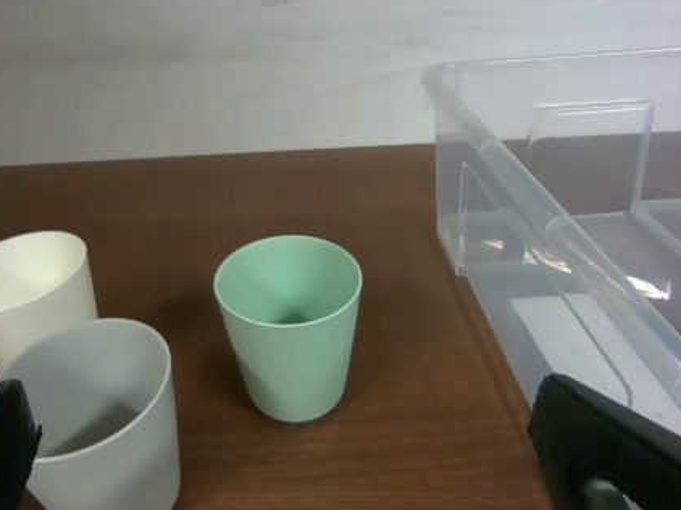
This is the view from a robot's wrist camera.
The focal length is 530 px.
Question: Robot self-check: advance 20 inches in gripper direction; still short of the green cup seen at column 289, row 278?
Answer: No

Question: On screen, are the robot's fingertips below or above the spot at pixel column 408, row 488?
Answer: Above

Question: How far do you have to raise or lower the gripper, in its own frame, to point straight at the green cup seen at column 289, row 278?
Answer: Down 3.8 inches

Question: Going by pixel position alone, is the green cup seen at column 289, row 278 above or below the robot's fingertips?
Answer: Above

